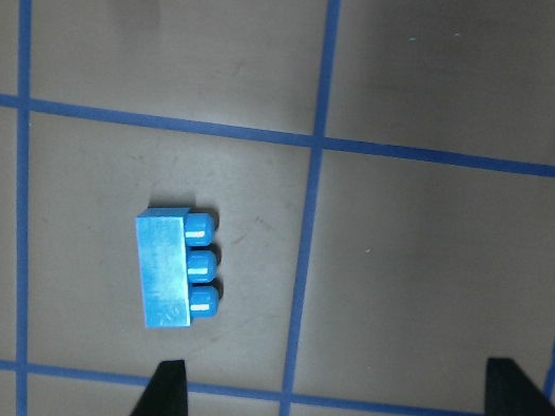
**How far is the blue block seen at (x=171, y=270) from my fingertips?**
about 10.2 in

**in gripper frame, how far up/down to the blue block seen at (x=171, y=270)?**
down: 1.3 in

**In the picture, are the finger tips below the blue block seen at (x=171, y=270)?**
yes

